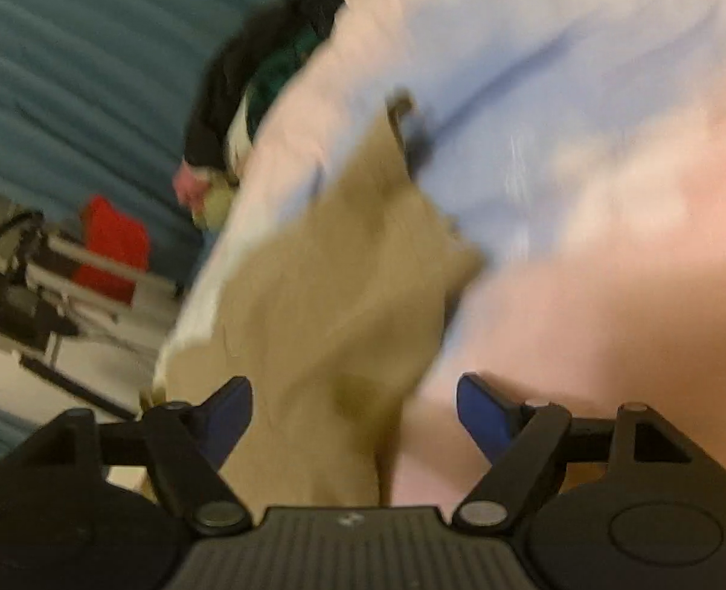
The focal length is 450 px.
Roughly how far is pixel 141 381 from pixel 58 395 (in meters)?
0.426

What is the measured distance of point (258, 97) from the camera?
0.898 metres

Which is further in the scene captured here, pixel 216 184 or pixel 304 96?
pixel 216 184

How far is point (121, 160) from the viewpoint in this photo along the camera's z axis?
125.6 centimetres

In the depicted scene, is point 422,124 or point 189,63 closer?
point 422,124

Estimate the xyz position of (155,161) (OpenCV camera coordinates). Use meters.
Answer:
(-0.666, -0.428, 1.296)

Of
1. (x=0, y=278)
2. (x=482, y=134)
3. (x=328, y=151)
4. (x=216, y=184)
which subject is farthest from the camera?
(x=216, y=184)

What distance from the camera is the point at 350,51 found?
0.328 m

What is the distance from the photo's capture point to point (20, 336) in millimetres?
1529

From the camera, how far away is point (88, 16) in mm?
981

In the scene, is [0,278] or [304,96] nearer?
[304,96]

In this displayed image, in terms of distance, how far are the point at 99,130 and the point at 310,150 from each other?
1.215m

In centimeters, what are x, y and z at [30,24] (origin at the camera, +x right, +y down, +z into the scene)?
(-102.0, -83.1, 90.7)

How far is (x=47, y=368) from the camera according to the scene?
1.004m

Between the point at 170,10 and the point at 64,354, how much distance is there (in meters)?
1.419

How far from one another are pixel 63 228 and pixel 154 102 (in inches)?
18.89

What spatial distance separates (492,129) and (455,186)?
34 mm

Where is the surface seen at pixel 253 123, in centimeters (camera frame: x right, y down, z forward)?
(-23.9, -37.5, 91.5)

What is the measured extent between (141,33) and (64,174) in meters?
0.512

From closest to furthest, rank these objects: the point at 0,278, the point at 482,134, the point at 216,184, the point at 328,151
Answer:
1. the point at 482,134
2. the point at 328,151
3. the point at 0,278
4. the point at 216,184

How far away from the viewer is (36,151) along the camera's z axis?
1.111m

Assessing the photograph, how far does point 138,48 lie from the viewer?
3.612 ft

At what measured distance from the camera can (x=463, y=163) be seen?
0.691 feet
